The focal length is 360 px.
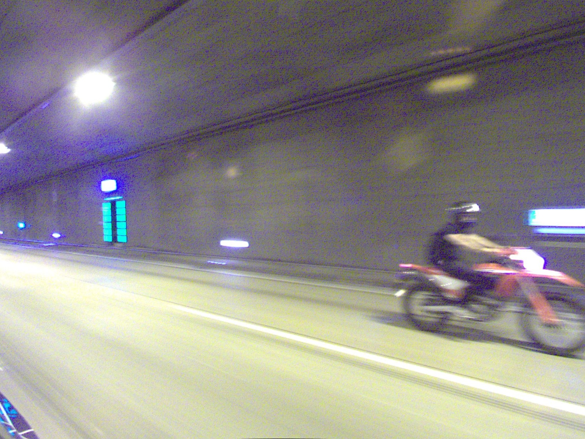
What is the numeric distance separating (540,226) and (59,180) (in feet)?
91.9

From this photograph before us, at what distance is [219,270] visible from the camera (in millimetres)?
11475

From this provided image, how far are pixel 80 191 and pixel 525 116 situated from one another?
23.8 metres

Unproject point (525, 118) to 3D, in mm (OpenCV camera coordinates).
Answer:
(4725, -1996, 7483)

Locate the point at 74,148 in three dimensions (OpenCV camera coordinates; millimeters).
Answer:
(-10945, -3459, 18125)

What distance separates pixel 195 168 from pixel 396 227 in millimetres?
8794

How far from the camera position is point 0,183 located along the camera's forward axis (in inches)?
1264

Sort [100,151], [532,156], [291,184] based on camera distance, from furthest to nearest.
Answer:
[100,151], [291,184], [532,156]

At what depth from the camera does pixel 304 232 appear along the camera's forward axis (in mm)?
11124

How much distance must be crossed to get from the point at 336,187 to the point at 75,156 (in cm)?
1698

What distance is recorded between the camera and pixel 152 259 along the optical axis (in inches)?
592

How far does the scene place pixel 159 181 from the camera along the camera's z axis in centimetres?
1648

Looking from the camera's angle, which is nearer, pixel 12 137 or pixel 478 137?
pixel 478 137

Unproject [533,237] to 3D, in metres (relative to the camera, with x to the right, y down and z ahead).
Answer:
(4.84, 0.36, 7.42)

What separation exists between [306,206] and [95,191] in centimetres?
1572

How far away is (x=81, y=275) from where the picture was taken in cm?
1057

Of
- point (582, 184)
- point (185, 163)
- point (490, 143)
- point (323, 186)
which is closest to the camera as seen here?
point (582, 184)

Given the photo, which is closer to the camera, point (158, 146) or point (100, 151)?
point (158, 146)

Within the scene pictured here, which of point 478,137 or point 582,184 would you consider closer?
point 582,184

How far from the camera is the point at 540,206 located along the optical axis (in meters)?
7.39

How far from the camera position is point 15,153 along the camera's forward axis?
1900cm

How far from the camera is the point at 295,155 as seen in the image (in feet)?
37.1

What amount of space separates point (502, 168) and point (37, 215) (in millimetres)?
33001
